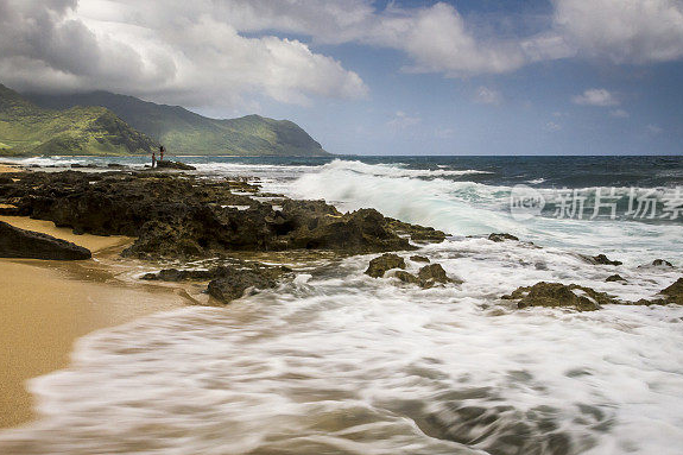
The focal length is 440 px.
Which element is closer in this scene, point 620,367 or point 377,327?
point 620,367

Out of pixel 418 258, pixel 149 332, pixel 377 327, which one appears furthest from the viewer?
pixel 418 258

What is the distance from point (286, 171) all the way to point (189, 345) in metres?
42.3

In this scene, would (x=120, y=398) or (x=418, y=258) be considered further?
(x=418, y=258)

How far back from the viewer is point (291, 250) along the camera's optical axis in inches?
318

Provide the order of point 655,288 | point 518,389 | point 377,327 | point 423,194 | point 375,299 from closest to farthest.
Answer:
point 518,389 → point 377,327 → point 375,299 → point 655,288 → point 423,194

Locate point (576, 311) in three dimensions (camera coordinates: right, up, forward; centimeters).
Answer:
(236, -84, 483)

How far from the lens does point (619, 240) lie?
10.8m

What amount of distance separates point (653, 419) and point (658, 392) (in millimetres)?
523

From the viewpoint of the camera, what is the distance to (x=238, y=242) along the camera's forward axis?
25.5ft

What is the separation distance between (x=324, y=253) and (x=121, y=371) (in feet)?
17.0

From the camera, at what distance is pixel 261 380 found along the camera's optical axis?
2900 mm

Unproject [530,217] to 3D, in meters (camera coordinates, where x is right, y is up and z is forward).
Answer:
(5.75, 0.32, 14.36)

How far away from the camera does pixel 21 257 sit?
17.9 ft

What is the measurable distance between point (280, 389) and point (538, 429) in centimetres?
143

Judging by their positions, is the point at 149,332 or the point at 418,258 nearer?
the point at 149,332

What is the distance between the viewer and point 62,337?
3.15 meters

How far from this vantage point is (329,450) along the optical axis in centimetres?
211

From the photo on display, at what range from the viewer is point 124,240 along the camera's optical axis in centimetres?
763

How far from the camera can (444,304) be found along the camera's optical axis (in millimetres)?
5084

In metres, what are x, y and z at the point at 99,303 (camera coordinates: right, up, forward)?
(-2.32, -0.73, 4.07)

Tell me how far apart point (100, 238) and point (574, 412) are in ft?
25.1

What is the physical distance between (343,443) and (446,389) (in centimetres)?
99
